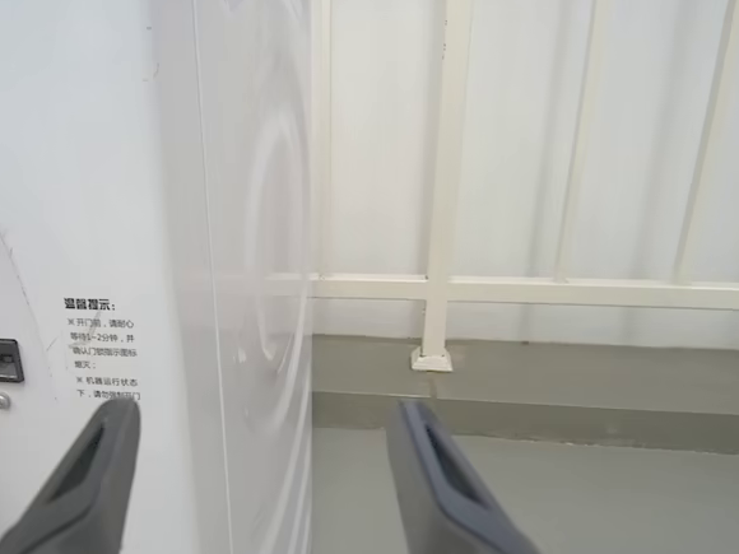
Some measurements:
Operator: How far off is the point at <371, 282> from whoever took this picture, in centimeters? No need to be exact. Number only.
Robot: 125
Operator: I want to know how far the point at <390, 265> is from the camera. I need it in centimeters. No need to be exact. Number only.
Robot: 130
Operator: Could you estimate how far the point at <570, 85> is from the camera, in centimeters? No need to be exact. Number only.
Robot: 123
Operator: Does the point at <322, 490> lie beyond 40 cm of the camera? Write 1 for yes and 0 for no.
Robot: 1
